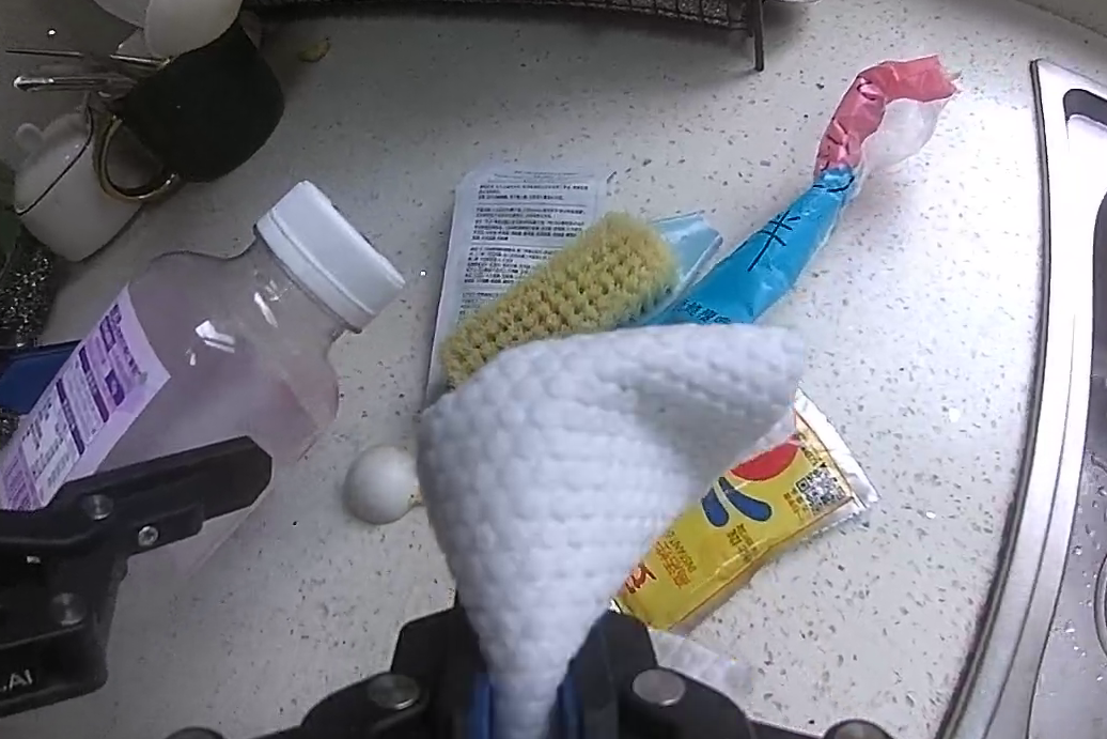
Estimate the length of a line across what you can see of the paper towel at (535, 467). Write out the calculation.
Physical size ≈ 4.0 cm
Edge pixels: (442, 396), (646, 553)
Size in the image = sqrt((646 - 442)^2 + (553 - 396)^2) = 257 px
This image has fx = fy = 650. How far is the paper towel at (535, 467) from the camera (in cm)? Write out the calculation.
Depth = focal length * physical size / size in the image = 650 * 4.0 / 257 = 10.1 cm
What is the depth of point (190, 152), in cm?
33.6
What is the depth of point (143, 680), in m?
0.226
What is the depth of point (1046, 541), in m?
0.168
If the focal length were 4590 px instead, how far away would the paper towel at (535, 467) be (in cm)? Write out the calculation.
Depth = focal length * physical size / size in the image = 4590 * 4.0 / 257 = 71.4 cm
